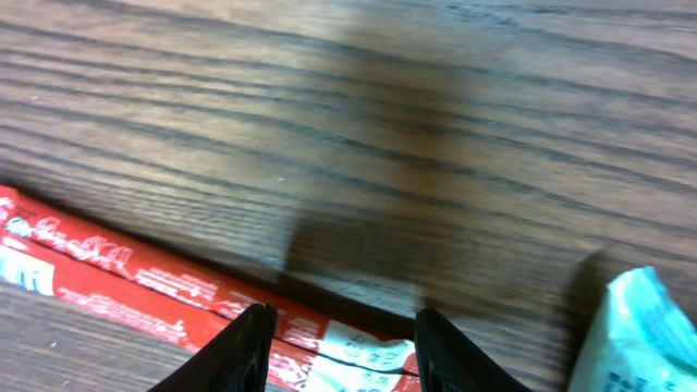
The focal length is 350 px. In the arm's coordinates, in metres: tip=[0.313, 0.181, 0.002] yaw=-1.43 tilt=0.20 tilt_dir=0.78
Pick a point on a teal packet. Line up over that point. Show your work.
Teal packet: pixel (637, 358)
Going straight down, the gripper lands at: (349, 303)
Gap right in the image ~ 0.063 m
Gap up in the image ~ 0.007 m (measured parallel to the ground, though from here the point appears below the landing spot)
Image right, in the arm's axes = (cos(yaw), sin(yaw)) = (cos(-1.43), sin(-1.43)) = (0.140, -0.990)
Image up, in the arm's axes = (-sin(yaw), cos(yaw)) = (0.990, 0.140)
Move = gap right * image right + gap up * image up = 0.063 * (0.140, -0.990) + 0.007 * (0.990, 0.140) = (0.016, -0.061) m
Goal = tip + move = (0.313, 0.181) + (0.016, -0.061) = (0.329, 0.120) m
Length of the move = sqrt(0.016**2 + (-0.061)**2) = 0.063 m
Lined up to begin with (within 0.02 m)? 0.063 >= 0.02, so no
